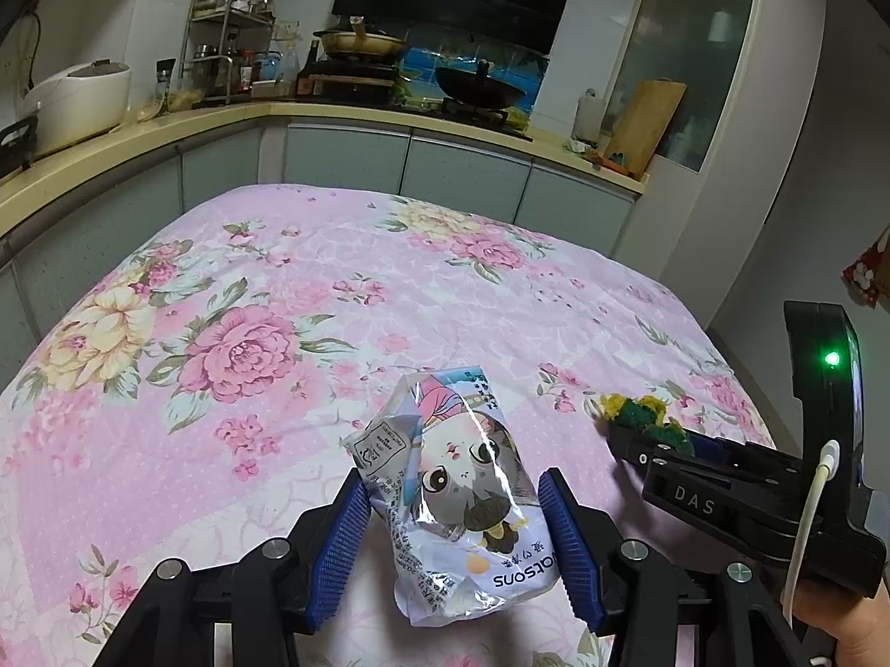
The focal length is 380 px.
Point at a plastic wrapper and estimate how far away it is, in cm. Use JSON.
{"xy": [446, 479], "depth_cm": 10.1}
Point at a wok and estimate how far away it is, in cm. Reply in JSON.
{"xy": [477, 89], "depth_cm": 92.6}
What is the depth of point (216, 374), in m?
0.19
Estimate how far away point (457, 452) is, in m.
0.11
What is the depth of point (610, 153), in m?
1.10
